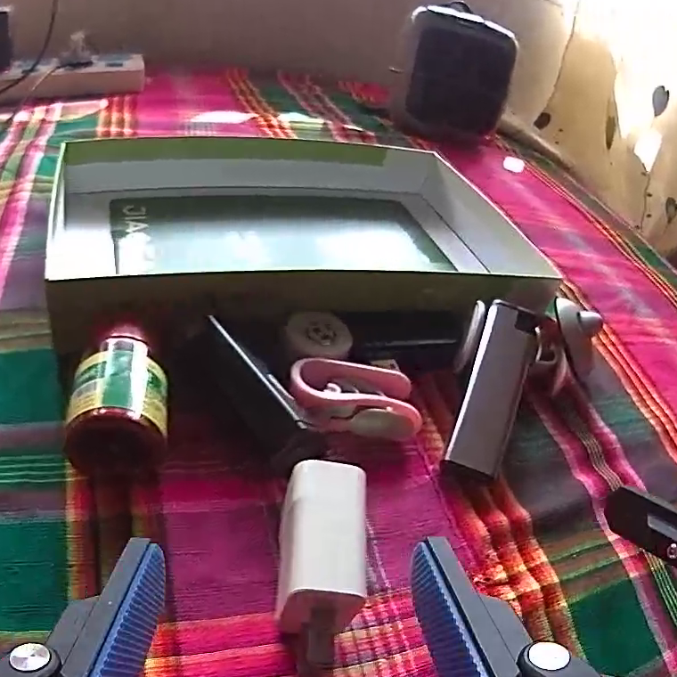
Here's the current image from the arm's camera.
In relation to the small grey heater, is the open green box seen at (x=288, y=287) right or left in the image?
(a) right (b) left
(b)
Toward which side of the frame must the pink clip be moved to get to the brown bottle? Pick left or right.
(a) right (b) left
(b)
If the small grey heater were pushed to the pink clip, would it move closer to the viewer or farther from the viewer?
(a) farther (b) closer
(b)
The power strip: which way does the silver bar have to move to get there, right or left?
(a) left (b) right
(a)
